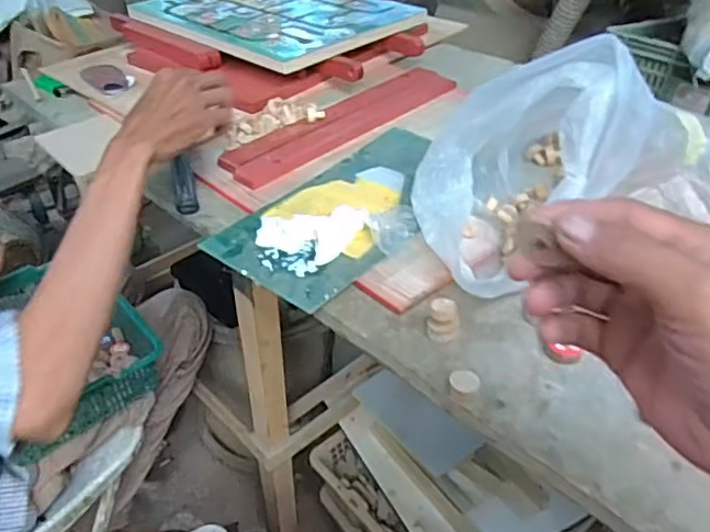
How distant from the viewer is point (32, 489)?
0.75 m

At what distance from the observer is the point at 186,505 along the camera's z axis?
1.24 meters

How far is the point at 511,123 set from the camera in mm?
563

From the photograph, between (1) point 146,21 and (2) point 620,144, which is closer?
(2) point 620,144

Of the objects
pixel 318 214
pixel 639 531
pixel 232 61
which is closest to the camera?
pixel 639 531

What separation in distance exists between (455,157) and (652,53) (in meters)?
0.82

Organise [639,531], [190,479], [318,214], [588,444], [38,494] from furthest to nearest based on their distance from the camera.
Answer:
1. [190,479]
2. [38,494]
3. [318,214]
4. [588,444]
5. [639,531]

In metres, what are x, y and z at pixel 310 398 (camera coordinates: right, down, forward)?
(-0.080, 0.234, 1.094)

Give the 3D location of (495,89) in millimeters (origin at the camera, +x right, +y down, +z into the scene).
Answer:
(125, -159, 563)

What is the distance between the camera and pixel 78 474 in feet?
2.62

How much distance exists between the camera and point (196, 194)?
2.166ft

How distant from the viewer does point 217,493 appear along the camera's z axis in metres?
1.25

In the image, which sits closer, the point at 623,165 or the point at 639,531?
the point at 639,531

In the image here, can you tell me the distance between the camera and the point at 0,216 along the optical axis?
1.27 metres

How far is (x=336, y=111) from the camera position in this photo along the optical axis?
792 mm

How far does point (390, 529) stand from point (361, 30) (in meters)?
0.73

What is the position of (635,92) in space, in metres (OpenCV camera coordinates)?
(0.215, -0.134, 0.490)

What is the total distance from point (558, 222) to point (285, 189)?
1.417 feet

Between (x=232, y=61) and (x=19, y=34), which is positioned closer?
(x=232, y=61)

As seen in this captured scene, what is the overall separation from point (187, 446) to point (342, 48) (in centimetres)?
89.9

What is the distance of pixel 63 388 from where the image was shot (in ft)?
1.57

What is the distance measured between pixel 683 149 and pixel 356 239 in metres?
0.29

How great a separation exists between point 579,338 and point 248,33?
72.2cm
